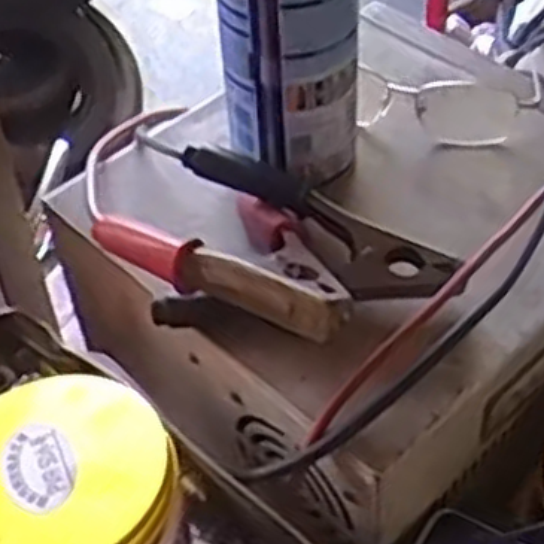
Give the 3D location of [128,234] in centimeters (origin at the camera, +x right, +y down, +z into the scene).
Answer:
(-6.2, -1.6, 44.1)

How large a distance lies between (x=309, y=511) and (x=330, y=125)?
0.180m

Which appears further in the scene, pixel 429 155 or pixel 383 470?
pixel 429 155

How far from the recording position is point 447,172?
516 mm

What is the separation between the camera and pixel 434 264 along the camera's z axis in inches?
17.09

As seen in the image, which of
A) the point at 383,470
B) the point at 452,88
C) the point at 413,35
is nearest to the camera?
the point at 383,470

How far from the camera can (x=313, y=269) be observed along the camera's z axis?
0.397 metres

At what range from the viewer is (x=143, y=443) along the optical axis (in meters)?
0.354

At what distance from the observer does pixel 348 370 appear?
1.391 feet

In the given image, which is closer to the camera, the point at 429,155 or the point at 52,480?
the point at 52,480

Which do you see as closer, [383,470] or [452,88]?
[383,470]

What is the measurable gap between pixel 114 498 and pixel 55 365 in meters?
0.154

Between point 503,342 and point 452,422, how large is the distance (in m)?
0.043

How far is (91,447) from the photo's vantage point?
35.5 cm

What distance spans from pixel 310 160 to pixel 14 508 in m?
0.223

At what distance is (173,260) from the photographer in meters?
0.417

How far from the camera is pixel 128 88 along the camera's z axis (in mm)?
2110

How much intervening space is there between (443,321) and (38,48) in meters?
1.693

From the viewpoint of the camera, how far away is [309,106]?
46.2cm

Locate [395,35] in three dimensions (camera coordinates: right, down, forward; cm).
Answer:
(7.3, -14.0, 58.9)

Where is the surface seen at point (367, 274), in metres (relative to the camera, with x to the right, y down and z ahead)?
(0.041, 0.001, 0.435)

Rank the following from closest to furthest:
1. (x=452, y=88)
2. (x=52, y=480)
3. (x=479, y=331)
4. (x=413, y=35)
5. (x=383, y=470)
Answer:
(x=52, y=480) → (x=383, y=470) → (x=479, y=331) → (x=452, y=88) → (x=413, y=35)

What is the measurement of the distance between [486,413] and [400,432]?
6.6 cm
